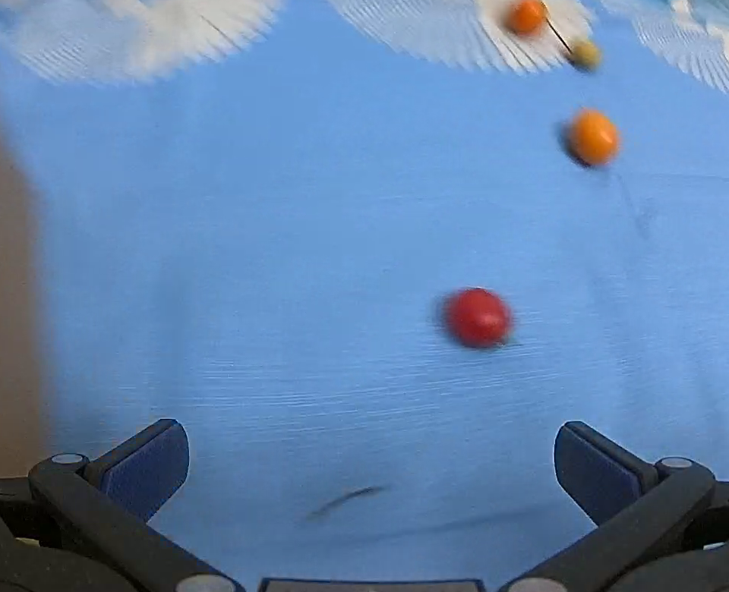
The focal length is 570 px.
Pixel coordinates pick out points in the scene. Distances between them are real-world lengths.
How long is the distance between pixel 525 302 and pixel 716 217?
0.190 metres

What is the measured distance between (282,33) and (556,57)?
23.1cm

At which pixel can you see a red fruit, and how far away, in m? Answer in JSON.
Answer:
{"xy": [477, 318], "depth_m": 0.279}

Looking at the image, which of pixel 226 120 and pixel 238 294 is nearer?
pixel 238 294

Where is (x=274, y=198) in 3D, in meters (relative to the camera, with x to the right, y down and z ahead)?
(-0.054, -0.058, 0.330)

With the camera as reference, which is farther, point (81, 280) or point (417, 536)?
point (81, 280)

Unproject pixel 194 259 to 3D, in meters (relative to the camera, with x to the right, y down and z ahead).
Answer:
(-0.095, -0.020, 0.305)

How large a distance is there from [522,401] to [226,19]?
0.368 m

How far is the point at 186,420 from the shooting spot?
25.9 cm

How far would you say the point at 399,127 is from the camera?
37.0 centimetres

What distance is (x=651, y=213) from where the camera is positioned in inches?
13.92

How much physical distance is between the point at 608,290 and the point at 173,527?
0.272 meters

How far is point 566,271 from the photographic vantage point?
0.323 meters

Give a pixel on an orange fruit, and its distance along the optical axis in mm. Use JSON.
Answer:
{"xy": [594, 137], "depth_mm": 352}

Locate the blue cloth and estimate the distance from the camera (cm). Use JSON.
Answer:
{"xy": [278, 238], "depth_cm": 31.6}

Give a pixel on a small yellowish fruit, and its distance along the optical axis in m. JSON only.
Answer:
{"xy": [587, 54], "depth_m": 0.421}

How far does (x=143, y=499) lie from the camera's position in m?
0.103

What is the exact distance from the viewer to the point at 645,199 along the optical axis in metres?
0.360

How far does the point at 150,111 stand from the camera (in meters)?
0.360

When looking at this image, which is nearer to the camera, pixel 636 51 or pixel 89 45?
pixel 89 45

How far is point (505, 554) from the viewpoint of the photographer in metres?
0.237
